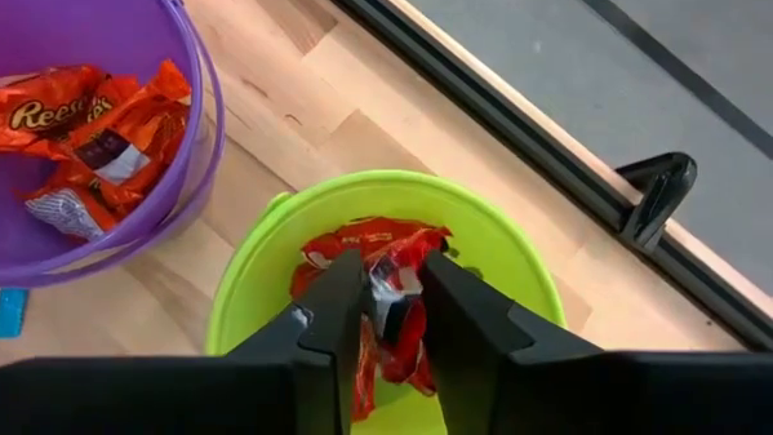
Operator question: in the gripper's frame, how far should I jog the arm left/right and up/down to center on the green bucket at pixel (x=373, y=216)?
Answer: Left: 0.1 inches, down: 0.9 inches
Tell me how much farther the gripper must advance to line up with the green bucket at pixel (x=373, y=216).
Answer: 3.7 inches
